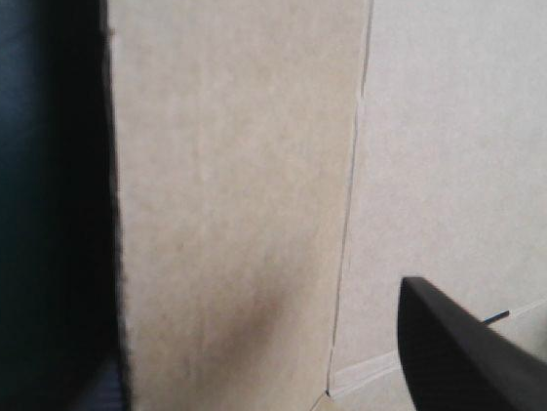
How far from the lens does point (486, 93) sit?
191 millimetres

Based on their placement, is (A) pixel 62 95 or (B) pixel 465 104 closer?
(A) pixel 62 95

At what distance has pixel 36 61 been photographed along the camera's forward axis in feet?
0.327

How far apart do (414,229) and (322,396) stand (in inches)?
2.94

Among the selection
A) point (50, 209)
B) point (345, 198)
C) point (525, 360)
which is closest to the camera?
point (525, 360)

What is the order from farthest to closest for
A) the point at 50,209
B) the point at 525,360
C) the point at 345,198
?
1. the point at 345,198
2. the point at 50,209
3. the point at 525,360

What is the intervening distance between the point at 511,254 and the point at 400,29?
13.8cm

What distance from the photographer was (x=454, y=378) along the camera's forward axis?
0.286 feet

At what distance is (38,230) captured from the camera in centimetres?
11.0

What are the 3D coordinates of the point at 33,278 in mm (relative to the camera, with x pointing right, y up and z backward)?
(-55, -17, -112)

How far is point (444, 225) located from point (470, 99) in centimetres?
5.2

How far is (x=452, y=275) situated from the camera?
217 millimetres

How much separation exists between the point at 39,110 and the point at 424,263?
0.157m

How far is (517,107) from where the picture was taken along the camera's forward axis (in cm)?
20.5

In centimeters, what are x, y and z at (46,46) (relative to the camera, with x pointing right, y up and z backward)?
(-4.7, 3.3, -10.0)

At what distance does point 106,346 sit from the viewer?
9.0cm

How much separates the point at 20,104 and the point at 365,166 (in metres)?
0.108

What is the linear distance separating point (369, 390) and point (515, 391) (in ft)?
0.479

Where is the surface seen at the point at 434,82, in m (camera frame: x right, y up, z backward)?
(0.058, 0.044, -0.173)

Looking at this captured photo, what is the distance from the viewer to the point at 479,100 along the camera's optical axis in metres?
0.190

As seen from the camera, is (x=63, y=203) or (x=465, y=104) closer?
(x=63, y=203)

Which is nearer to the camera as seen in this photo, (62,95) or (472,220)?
(62,95)

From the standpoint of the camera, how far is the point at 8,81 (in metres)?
0.098
